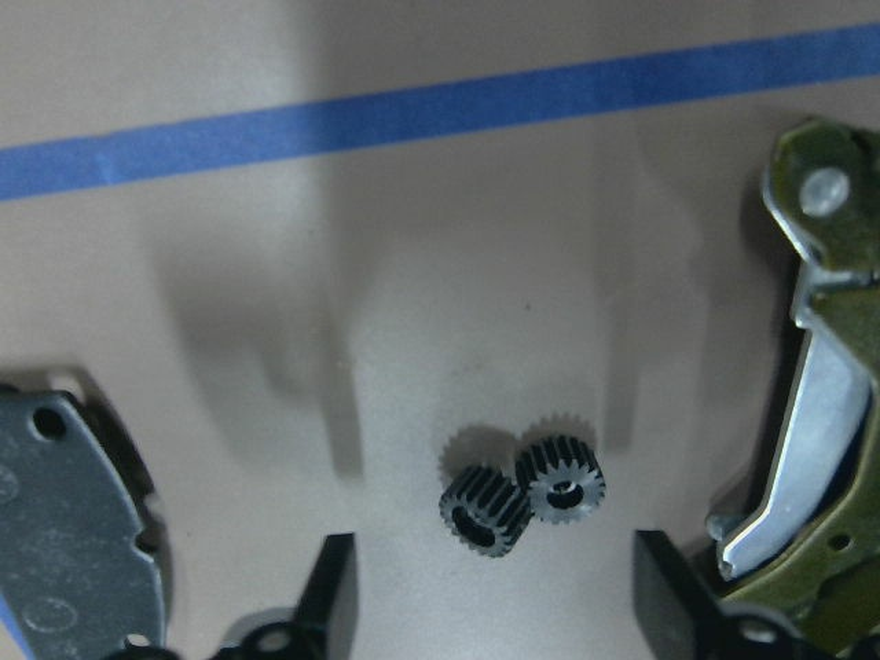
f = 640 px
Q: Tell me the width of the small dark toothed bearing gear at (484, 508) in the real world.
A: 0.021 m
